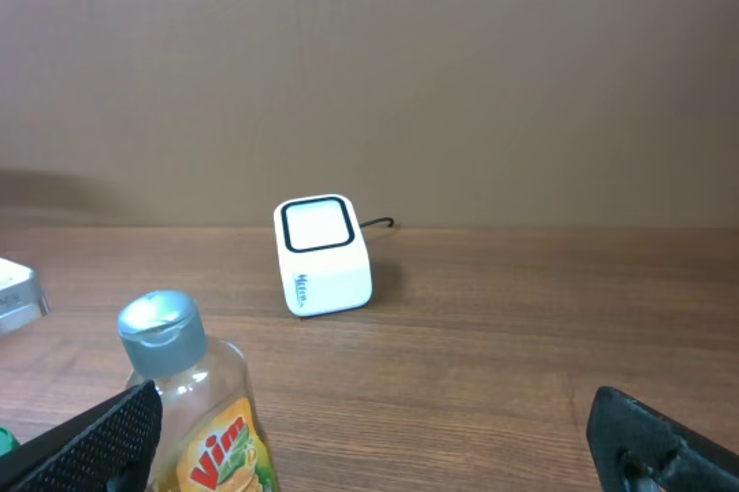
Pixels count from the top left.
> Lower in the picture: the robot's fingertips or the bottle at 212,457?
the bottle at 212,457
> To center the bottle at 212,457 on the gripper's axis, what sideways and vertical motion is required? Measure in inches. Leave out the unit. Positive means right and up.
[-2.8, -3.6]
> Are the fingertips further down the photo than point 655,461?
no
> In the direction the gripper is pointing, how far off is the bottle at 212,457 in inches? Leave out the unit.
2.5
